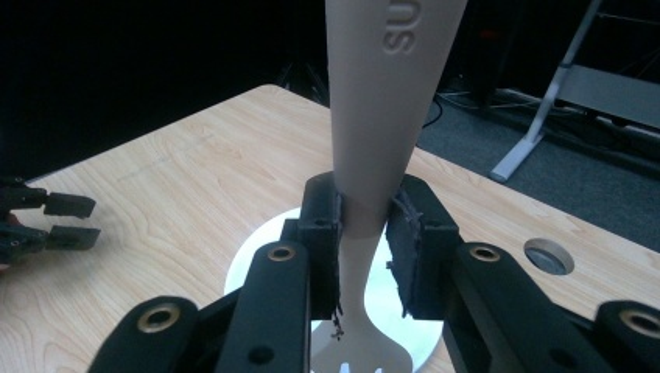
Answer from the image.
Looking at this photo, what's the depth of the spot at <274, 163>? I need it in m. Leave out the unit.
0.483

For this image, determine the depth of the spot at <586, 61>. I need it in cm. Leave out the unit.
144.9

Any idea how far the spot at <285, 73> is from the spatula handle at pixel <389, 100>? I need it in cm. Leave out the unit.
155.6

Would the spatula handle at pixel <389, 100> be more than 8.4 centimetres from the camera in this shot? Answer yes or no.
No

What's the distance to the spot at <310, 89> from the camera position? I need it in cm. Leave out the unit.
164.7

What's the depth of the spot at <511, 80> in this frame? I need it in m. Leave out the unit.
1.924

